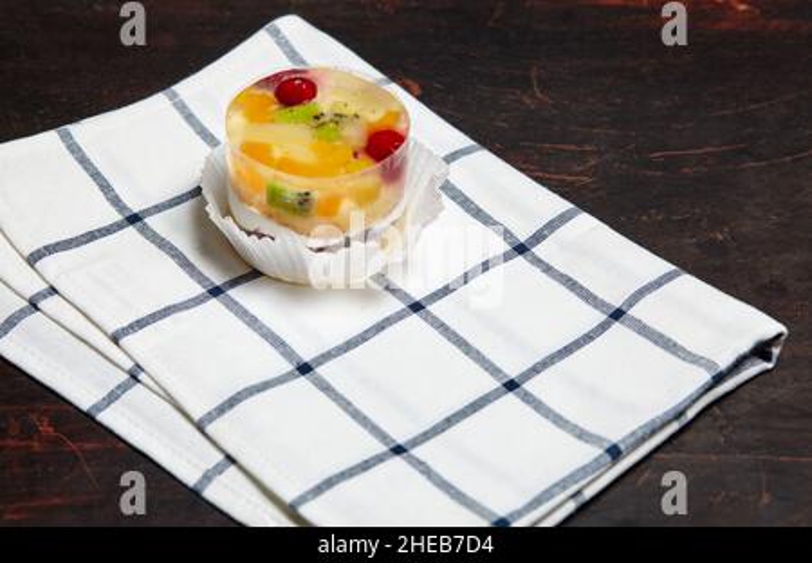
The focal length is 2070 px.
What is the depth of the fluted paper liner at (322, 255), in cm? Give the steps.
Endpoints: (204, 209), (442, 204)
Physical size ≈ 9.3 cm
Apparent size = √((442 − 204)² + (209 − 204)²) = 238 px
Depth = focal length × physical size / apparent size = 2070 × 9.3 / 238 = 80.9 cm
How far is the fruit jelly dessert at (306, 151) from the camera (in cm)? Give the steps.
Endpoints: (226, 149), (408, 149)
Physical size ≈ 7.0 cm
Apparent size = 408 − 226 = 182 px
Depth = focal length × physical size / apparent size = 2070 × 7.0 / 182 = 79.6 cm
